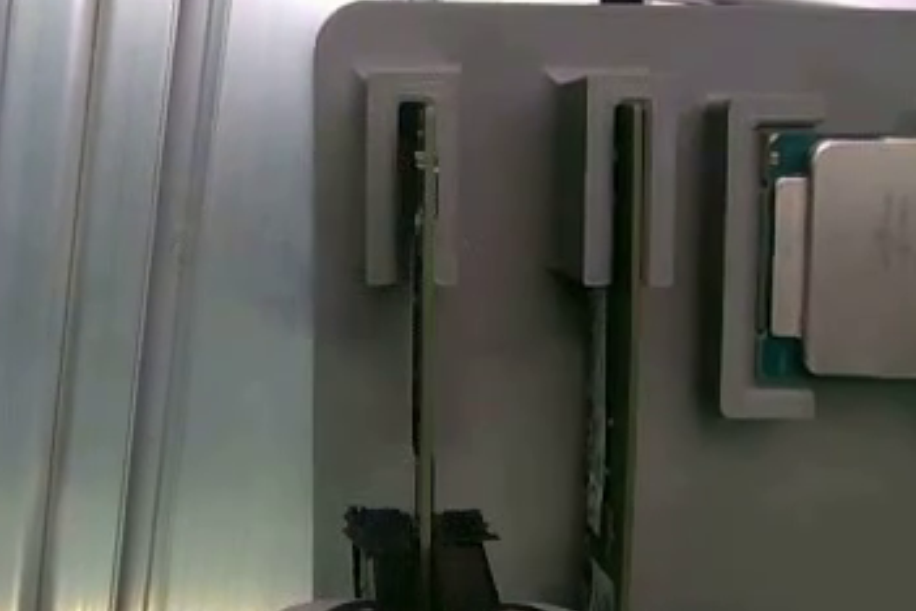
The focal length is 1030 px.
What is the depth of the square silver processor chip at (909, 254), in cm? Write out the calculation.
Actual size ≈ 4.2 cm
Opposite edges: (904, 376), (914, 138)
Size in pixels = √((914 − 904)² + (376 − 138)²) = 238 px
Distance = focal length × actual size ÷ size in pixels = 1030 × 4.2 ÷ 238 = 18.2 cm
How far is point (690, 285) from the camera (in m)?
0.192
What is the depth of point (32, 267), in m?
0.198
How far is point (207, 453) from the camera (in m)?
0.199
